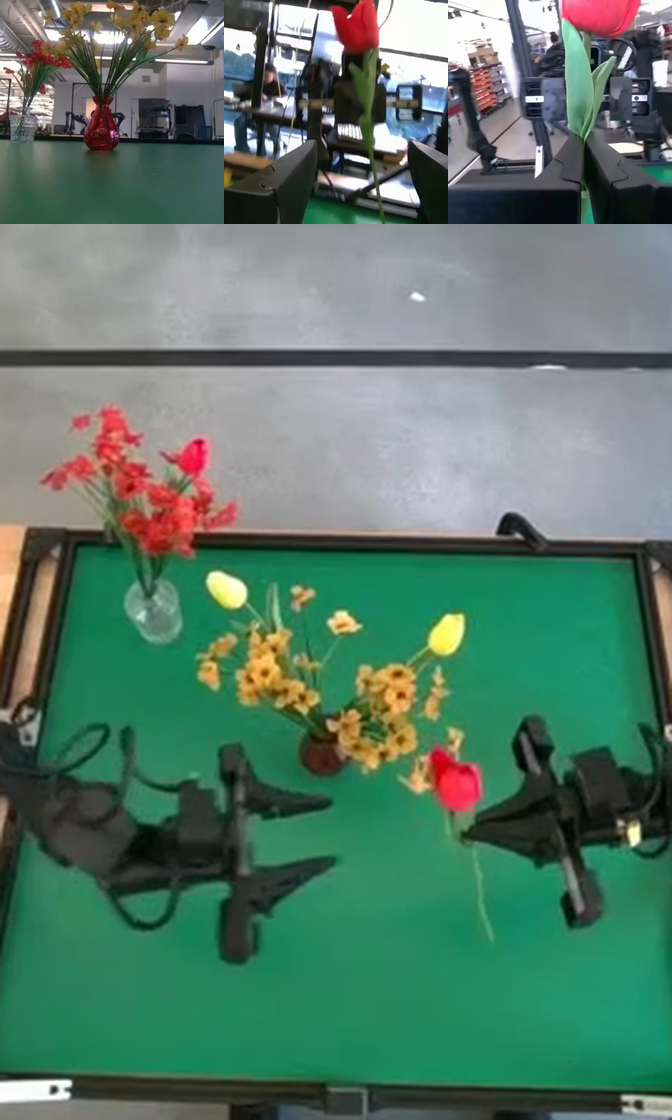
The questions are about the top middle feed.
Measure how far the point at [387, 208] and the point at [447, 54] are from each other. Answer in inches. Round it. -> 114 in or so.
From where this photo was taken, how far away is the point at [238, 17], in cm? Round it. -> The camera is 311 cm from the point at [238, 17].
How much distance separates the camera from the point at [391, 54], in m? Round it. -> Depth: 2.86 m.
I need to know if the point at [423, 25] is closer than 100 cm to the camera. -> No.
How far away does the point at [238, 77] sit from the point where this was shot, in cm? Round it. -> 324 cm or so.
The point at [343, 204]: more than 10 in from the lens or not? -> Yes.
